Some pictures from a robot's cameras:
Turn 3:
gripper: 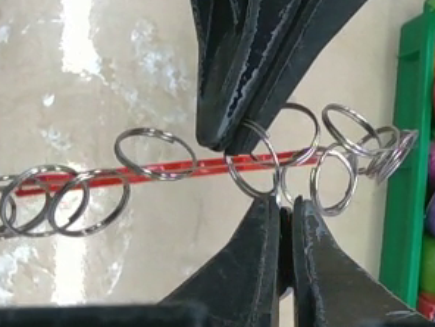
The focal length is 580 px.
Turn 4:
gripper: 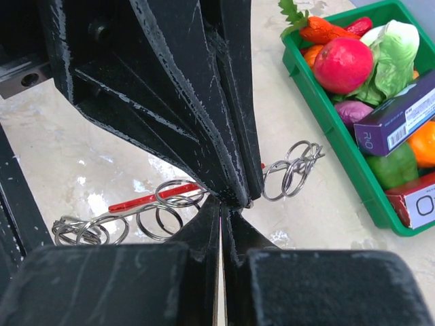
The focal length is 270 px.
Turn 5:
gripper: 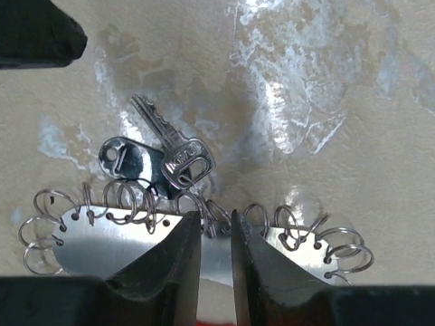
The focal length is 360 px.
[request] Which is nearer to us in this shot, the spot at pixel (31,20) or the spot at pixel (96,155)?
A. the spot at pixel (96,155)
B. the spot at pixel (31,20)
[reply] B
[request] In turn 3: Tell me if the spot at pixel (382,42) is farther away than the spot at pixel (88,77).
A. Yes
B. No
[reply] A
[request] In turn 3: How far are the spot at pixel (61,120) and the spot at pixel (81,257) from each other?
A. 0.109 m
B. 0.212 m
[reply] A
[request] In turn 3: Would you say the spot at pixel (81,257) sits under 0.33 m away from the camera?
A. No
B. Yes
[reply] A
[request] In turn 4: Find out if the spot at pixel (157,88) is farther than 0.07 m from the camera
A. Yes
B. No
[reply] A
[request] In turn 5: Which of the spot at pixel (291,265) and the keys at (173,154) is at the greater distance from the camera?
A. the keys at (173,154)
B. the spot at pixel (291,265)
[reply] A
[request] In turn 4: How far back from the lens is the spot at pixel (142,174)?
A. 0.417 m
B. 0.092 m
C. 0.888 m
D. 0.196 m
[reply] A
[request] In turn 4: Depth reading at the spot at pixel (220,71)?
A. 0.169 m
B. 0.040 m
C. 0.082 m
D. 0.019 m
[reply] C
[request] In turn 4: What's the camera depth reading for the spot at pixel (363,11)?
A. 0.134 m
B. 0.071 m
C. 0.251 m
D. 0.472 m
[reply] D
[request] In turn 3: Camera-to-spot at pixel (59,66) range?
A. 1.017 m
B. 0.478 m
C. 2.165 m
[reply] B
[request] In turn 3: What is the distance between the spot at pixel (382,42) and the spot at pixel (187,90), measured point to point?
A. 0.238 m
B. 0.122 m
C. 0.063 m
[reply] A
